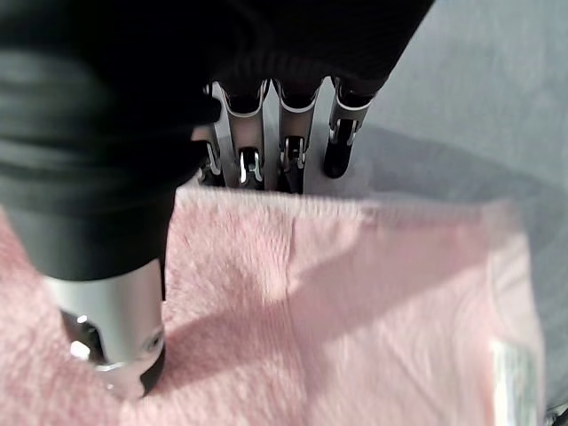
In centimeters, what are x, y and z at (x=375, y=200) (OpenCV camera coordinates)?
(6.9, -1.7, 18.4)

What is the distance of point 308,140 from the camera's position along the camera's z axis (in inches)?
5.31

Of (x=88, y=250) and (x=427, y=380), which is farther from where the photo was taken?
(x=427, y=380)

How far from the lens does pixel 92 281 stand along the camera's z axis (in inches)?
3.20

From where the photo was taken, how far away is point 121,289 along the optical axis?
0.268 ft

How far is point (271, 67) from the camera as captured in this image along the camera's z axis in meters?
0.083

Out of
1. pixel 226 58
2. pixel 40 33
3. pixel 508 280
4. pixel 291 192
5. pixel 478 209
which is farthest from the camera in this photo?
pixel 478 209

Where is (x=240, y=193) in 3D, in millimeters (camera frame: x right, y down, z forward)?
(-14, -15, 127)

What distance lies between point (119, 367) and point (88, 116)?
8.1 centimetres

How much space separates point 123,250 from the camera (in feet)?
0.254

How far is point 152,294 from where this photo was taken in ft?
0.286

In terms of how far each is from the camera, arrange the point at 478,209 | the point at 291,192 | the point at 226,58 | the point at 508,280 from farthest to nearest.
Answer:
the point at 478,209 > the point at 508,280 > the point at 291,192 > the point at 226,58

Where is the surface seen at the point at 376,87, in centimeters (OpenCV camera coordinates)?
(4.6, -5.9, 12.0)

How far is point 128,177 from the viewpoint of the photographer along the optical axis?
6.5cm

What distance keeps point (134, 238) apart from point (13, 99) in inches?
1.51

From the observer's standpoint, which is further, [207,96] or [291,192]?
[291,192]

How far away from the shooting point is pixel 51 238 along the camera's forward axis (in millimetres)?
75

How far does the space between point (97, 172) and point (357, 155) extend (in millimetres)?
128

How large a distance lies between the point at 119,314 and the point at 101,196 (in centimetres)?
3.9

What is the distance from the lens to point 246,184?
4.82 inches

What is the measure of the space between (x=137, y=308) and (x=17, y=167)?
4.8 cm

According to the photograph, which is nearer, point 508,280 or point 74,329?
point 74,329

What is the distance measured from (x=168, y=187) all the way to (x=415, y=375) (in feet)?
0.447
